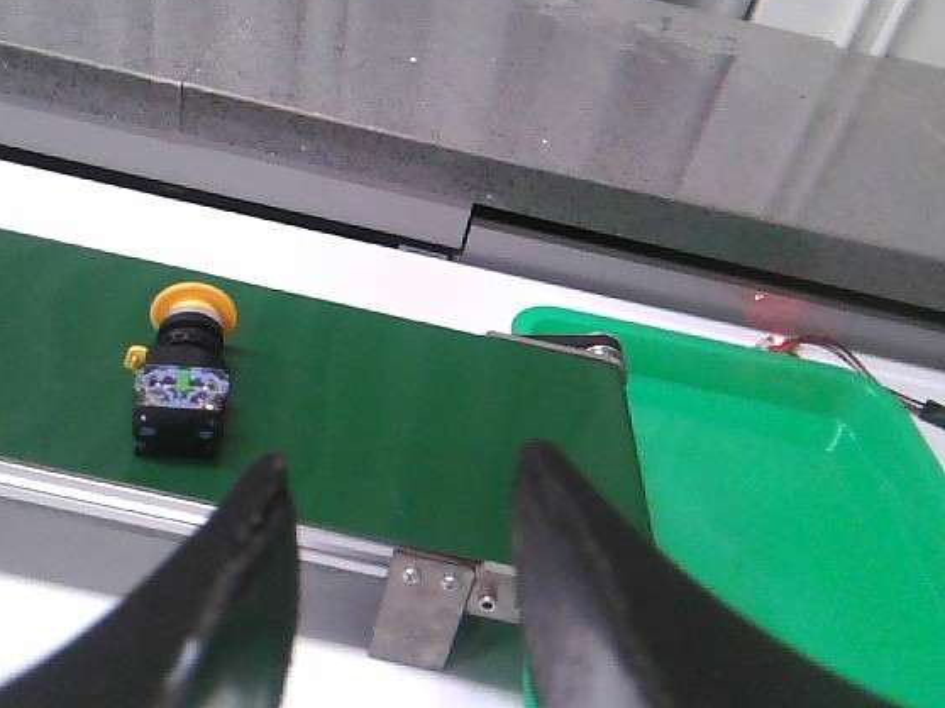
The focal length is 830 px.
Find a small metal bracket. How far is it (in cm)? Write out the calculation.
Position in the image: (427, 590)
Opposite edges: (383, 600), (460, 619)
Apparent span = √((460 - 383)² + (619 - 600)²) = 79 px
Real span ≈ 3.2 cm
Depth = focal length · real span / apparent span = 830 · 3.2 / 79 = 33.6 cm
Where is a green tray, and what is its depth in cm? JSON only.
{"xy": [793, 480], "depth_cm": 51.2}
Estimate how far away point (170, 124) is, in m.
0.60
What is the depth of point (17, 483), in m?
0.33
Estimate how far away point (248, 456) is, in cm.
35.1
